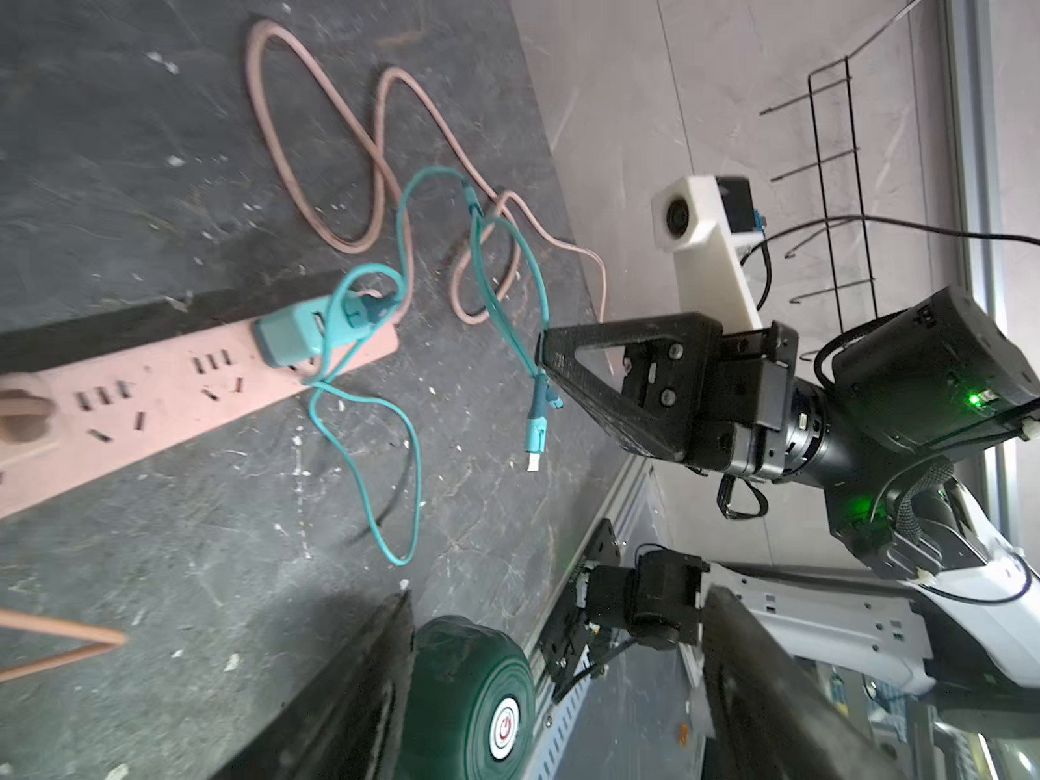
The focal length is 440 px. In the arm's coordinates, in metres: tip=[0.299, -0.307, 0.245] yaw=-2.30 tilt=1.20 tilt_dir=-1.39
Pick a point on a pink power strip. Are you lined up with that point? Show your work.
Pink power strip: at (140, 399)
Spot straight below the gripper: (158, 581)
Offset right in the image ≈ -0.034 m
Offset up in the image ≈ 0.071 m
Image right, in the arm's axes = (cos(yaw), sin(yaw)) = (cos(-2.30), sin(-2.30)) = (-0.666, -0.746)
Image up, in the arm's axes = (-sin(yaw), cos(yaw)) = (0.746, -0.666)
Move = offset right × image right + offset up × image up = -0.034 × (-0.666, -0.746) + 0.071 × (0.746, -0.666) = (0.076, -0.022) m
New position = tip + move = (0.299, -0.307) + (0.076, -0.022) = (0.375, -0.329) m
Distance to move = √(0.076² + (-0.022)²) = 0.079 m
Lined up (within 0.02 m)? 0.079 ≥ 0.02, so no
